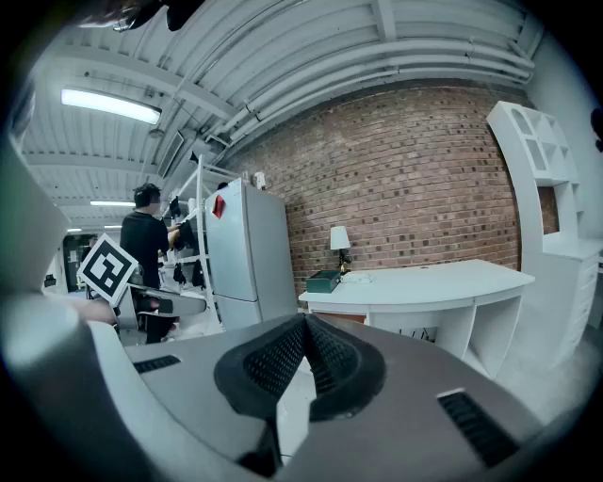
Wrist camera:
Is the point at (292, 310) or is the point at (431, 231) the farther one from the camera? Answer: The point at (292, 310) is farther.
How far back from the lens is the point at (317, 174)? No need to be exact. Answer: About 1.4 m from the camera.
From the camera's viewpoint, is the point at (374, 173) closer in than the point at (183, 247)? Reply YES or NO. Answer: YES
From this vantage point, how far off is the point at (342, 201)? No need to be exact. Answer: Estimated at 1.3 m.
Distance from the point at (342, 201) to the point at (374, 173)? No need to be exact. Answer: It comes to 0.4 m.
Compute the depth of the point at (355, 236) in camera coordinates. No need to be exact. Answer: That's 1.2 m.
